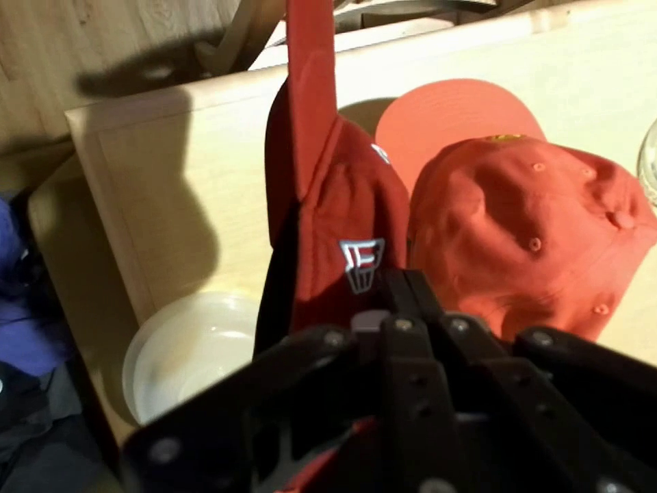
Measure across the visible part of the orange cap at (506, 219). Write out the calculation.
Real size: about 22.0 cm
Edge pixels: (378, 135), (622, 296)
Size in pixels = sqrt((622 - 378)^2 + (296 - 135)^2) = 292 px
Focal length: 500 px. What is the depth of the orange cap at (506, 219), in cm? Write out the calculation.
Distance = focal length * real size / size in pixels = 500 * 22.0 / 292 = 37.7 cm
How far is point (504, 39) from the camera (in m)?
0.589
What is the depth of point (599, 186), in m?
0.343
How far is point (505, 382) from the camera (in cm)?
9.7
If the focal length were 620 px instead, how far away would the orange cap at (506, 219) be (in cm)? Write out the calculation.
Distance = focal length * real size / size in pixels = 620 * 22.0 / 292 = 46.7 cm
